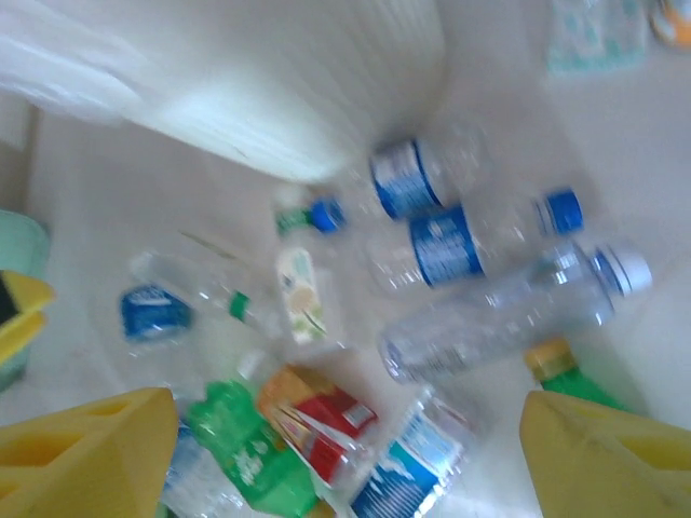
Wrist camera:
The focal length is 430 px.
[request] Moving the red-labelled bottle horizontally to reach the blue cap located at (563, 212): right or left?
[1] right [2] left
[reply] 1
[request] The gripper should steer clear of the red-labelled bottle. Does that mean moving down or up in the image?
[1] down [2] up
[reply] 2
[request] If the robot picked up the blue cap located at (563, 212), which way would it have to carry it in the image to reach the red-labelled bottle, down or up?
[1] up [2] down
[reply] 2
